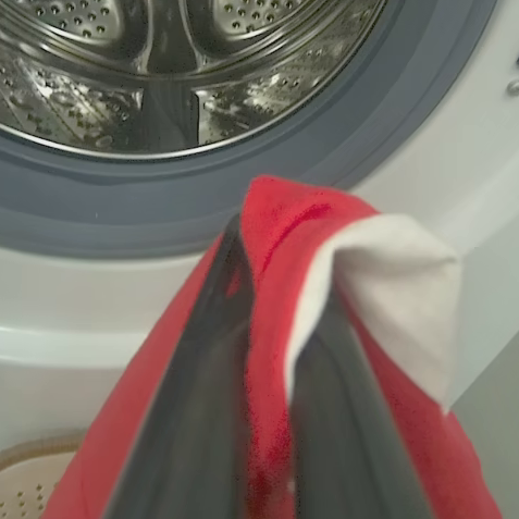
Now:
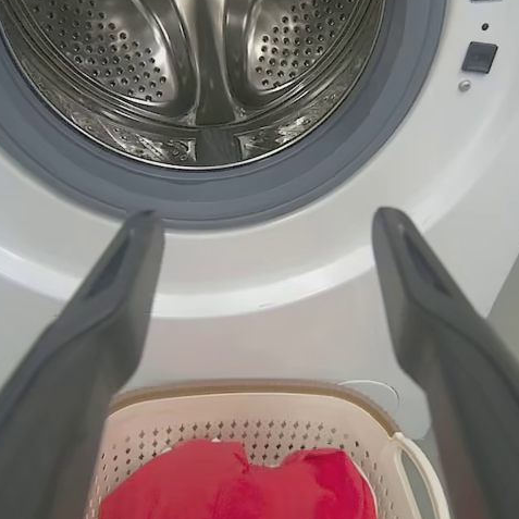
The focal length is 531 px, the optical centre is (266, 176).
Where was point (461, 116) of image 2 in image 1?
[505, 130]
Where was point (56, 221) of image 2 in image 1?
out of view
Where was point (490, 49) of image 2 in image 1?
out of view
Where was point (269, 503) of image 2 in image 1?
out of view
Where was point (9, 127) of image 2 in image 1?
out of view
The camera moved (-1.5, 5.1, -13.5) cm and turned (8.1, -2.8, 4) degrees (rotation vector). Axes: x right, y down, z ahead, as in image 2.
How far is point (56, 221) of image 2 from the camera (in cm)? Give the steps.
In image 1: out of view, so can't triangulate
Estimated depth ≈ 40.5 cm
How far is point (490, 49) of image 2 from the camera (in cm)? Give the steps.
In image 1: out of view, so can't triangulate
Estimated depth ≈ 37.6 cm
